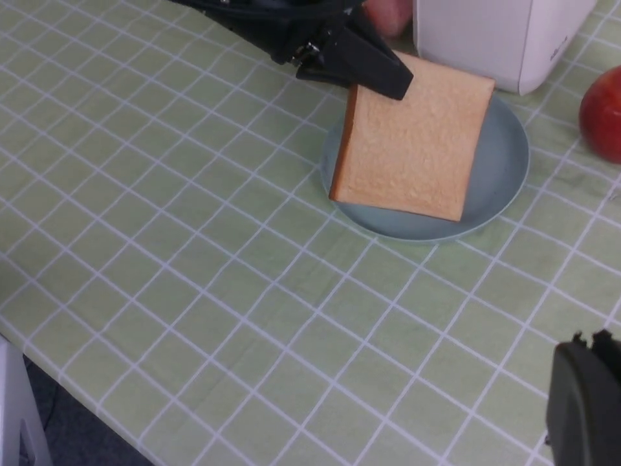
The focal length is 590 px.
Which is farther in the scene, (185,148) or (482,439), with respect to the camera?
(185,148)

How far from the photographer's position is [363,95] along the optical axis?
0.437 meters

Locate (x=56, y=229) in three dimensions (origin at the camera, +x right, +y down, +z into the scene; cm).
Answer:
(-24.4, -0.3, 59.3)

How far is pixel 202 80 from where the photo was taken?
26.51 inches

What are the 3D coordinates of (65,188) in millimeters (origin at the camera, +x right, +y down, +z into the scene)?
(-247, -45, 622)

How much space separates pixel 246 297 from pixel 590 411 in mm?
442

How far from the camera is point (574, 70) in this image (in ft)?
1.872

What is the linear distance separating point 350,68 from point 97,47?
460 mm

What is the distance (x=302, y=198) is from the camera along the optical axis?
0.553 m

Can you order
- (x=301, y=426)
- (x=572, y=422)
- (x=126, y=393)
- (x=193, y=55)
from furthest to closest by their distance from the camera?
(x=193, y=55) > (x=126, y=393) > (x=301, y=426) > (x=572, y=422)

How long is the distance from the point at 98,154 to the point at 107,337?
0.218m

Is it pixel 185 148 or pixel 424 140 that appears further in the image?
pixel 185 148

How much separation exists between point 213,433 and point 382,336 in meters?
0.148

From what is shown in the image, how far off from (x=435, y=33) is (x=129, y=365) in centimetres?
39.6

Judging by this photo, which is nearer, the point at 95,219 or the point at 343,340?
the point at 343,340

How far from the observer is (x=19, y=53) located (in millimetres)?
771

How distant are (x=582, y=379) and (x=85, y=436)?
1.292 metres

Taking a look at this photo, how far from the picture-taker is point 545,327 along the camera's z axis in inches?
17.13

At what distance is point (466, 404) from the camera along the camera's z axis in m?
0.418

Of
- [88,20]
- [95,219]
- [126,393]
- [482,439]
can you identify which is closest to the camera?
[482,439]

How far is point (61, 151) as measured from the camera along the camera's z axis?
0.654 meters

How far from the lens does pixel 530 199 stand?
0.500 m

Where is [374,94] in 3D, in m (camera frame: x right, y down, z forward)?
(0.048, -0.103, 0.437)
